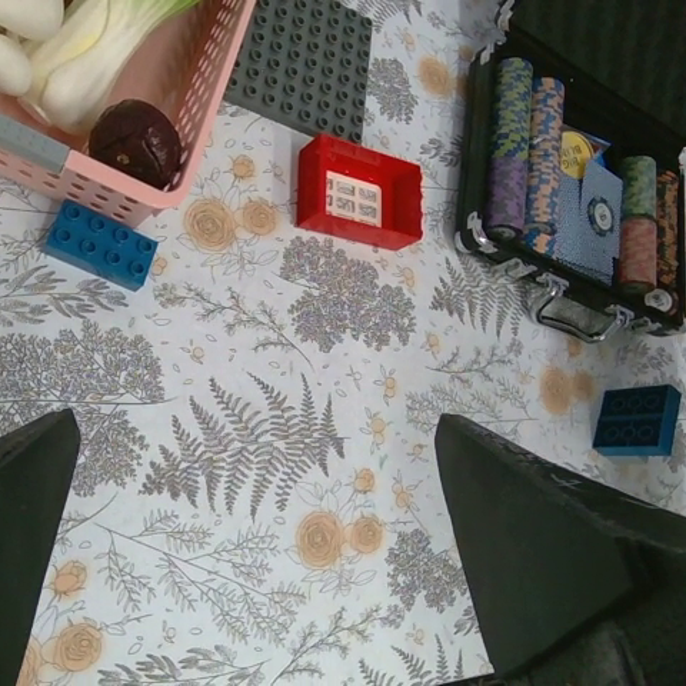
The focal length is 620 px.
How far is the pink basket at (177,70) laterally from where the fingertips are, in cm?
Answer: 6.0 to the left
